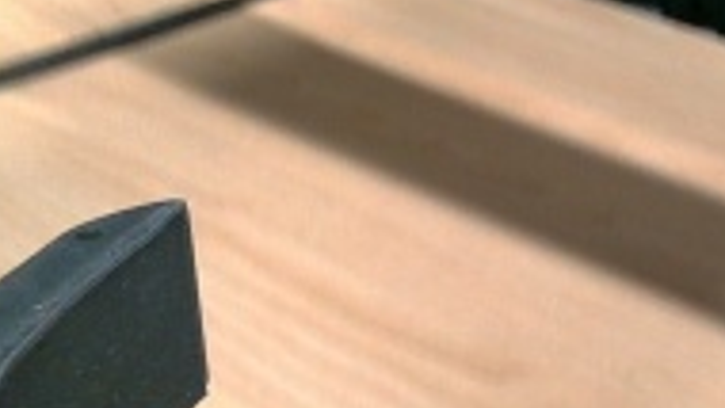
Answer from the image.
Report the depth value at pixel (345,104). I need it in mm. 454
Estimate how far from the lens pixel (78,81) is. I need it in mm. 461
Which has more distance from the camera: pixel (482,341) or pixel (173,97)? pixel (173,97)
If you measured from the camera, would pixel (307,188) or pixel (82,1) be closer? pixel (307,188)
